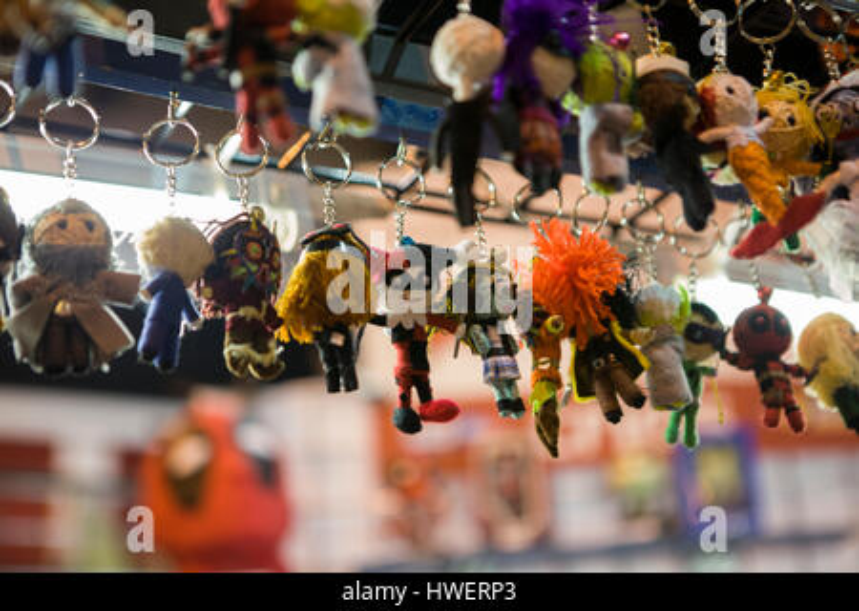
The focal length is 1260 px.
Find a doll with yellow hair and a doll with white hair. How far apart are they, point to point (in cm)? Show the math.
Doll with yellow hair: at (329, 300), depth ≈ 45.3 cm
Doll with white hair: at (468, 102), depth ≈ 38.6 cm
Difference in the image plane ≈ 7.7 cm
Depth difference = 45.3 - 38.6 = 6.7 cm
Distance = √(difference in the image plane² + depth difference²) = √(7.7² + 6.7²) = 10.2 cm
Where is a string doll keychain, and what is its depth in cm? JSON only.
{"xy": [411, 308], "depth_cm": 46.4}
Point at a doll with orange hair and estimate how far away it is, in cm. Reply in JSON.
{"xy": [590, 314], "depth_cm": 47.5}
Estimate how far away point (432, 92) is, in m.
0.519
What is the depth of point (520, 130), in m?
0.385
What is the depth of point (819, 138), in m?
0.466
